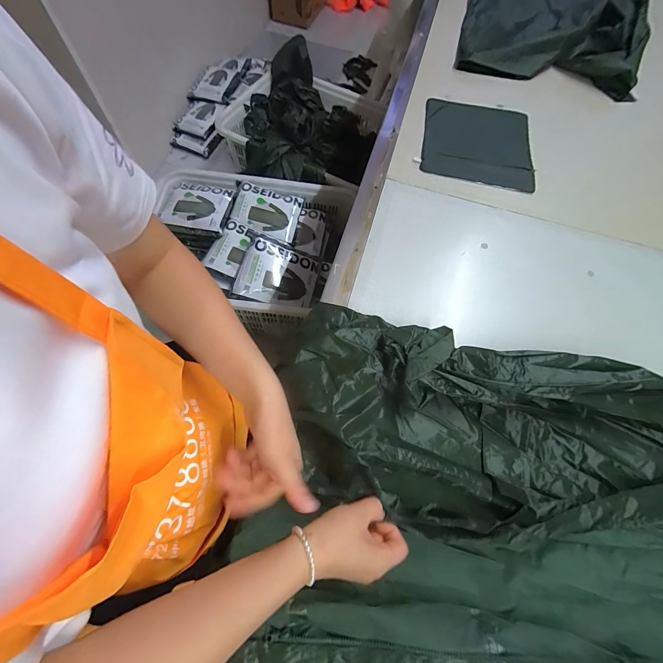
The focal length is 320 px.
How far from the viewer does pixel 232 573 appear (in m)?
0.277

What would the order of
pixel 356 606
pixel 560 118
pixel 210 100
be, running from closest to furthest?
pixel 356 606, pixel 560 118, pixel 210 100

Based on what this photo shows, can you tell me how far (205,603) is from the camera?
256mm

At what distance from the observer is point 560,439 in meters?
0.475

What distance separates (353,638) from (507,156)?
0.981m

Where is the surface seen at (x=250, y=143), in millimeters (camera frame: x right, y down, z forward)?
(-346, -807, 1351)

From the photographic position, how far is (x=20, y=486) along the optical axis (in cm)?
15.1

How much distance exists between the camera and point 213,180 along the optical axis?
1.252 m

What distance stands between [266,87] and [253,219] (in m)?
0.894

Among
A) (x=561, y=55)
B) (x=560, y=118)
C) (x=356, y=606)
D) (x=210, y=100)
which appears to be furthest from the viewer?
(x=210, y=100)

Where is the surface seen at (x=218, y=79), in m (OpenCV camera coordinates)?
(-0.637, -1.419, 1.773)

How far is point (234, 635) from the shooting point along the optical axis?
0.246 metres

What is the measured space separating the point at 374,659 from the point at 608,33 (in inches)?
66.75

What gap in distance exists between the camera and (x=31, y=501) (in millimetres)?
154

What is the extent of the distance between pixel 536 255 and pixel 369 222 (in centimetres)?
35.6

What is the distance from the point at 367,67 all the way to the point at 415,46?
1.069 m

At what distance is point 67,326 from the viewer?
16.1 centimetres

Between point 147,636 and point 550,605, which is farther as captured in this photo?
point 550,605

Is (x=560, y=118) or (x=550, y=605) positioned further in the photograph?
(x=560, y=118)

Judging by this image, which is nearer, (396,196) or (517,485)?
(517,485)

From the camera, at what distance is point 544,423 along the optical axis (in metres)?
0.478

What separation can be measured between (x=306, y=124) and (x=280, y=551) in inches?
63.79

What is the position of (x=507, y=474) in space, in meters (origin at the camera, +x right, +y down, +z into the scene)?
(0.259, 0.210, 0.464)
